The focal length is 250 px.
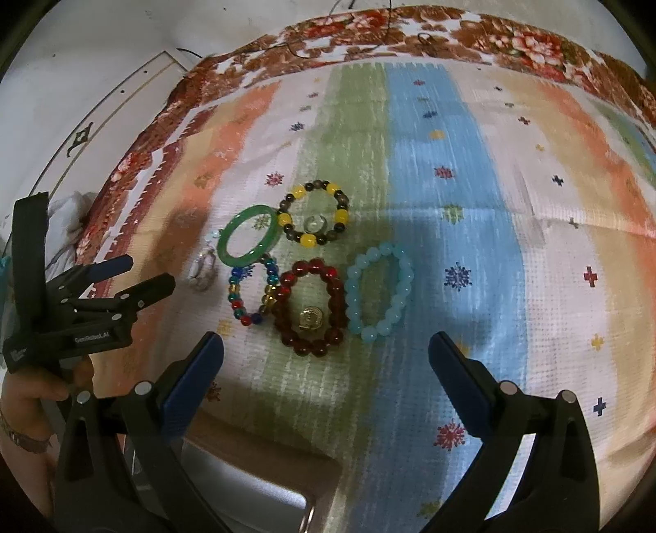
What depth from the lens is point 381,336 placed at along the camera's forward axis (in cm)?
17.5

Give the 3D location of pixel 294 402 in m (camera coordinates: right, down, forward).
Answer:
(-0.025, 0.102, 0.167)

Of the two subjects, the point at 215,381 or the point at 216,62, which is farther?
the point at 216,62

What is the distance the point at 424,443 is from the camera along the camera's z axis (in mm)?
127

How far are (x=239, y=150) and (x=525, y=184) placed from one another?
1.261 feet

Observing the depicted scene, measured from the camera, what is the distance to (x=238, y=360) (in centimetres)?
19.2

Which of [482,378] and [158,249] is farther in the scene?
[158,249]

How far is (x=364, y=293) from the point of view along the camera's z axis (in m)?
0.193

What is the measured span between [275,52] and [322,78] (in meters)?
0.348

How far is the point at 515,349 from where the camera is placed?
0.453 ft

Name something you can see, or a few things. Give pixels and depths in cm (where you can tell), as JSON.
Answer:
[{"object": "red bracelet", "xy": [312, 306]}, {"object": "striped cloth", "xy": [472, 230], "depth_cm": 19.0}, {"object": "blue bracelet", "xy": [379, 291]}, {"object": "multicolour bracelet", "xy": [250, 293]}, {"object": "yellow-and-dark bracelet", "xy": [314, 213]}]

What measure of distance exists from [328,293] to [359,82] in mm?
389

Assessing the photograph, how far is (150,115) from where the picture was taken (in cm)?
66.2

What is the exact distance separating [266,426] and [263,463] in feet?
0.193

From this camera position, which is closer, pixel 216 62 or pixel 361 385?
pixel 361 385

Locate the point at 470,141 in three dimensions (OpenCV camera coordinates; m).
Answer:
(0.168, -0.145, 0.235)

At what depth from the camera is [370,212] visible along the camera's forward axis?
227mm

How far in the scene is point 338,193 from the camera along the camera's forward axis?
0.790 feet
